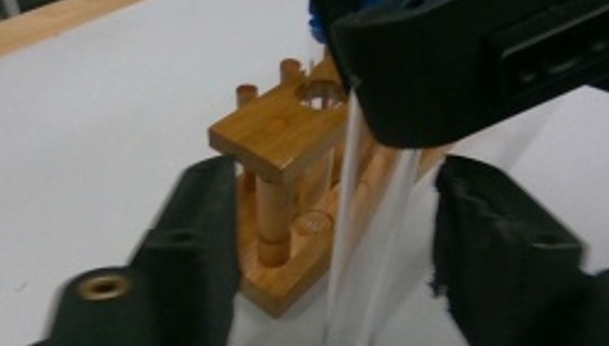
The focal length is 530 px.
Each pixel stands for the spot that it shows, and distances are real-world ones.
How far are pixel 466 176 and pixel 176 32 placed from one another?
38.0 cm

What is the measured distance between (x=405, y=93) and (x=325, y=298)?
0.175 meters

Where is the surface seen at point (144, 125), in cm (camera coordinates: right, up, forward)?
(-10.1, 3.0, 33.2)

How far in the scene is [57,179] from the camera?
29.0cm

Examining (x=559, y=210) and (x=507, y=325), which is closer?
(x=507, y=325)

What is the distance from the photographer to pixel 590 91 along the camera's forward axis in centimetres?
38.9

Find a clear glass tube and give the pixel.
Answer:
(366, 242)

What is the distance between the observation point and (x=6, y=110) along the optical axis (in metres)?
0.337

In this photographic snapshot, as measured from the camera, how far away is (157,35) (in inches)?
16.76

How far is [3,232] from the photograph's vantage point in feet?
0.849

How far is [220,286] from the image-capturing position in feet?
0.284

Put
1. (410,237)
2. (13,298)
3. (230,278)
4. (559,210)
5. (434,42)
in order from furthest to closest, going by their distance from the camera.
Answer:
(559,210) → (410,237) → (13,298) → (230,278) → (434,42)

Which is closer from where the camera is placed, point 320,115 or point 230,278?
point 230,278

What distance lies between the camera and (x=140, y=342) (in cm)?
6.0

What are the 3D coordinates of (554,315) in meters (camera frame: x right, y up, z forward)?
(0.035, -0.020, 0.075)

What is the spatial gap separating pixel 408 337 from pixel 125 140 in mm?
201

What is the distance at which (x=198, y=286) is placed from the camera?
7.7 centimetres

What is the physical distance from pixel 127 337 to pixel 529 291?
53mm
